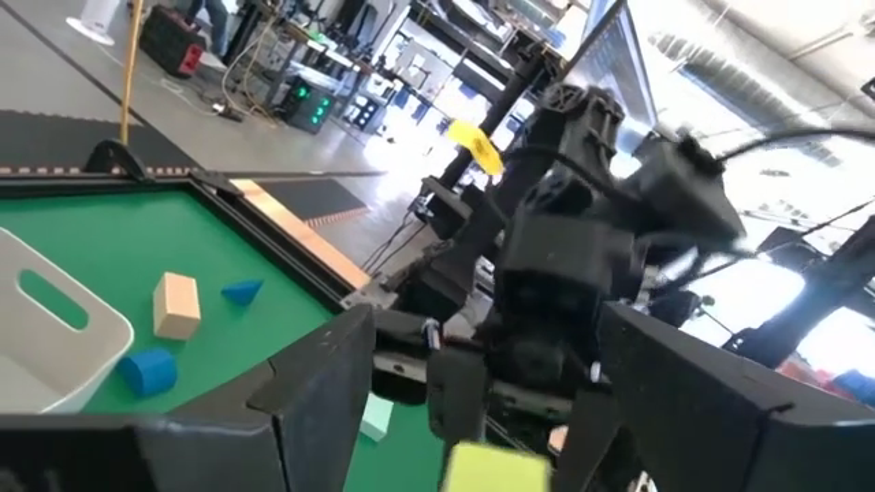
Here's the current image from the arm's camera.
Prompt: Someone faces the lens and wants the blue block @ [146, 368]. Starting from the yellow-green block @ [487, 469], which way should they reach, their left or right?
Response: right

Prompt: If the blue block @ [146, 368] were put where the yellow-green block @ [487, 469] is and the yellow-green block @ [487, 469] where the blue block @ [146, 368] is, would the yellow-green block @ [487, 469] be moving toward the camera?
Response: no

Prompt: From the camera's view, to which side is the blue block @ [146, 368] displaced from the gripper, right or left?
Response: left

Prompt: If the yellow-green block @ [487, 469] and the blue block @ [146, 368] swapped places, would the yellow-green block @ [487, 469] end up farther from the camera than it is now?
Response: yes

